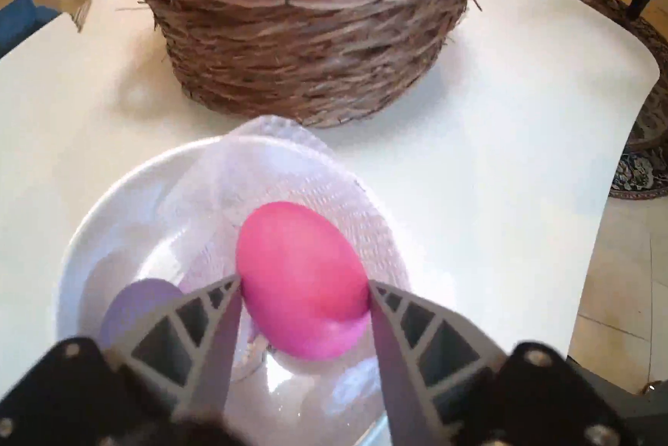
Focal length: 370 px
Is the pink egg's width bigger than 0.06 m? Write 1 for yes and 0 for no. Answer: 0
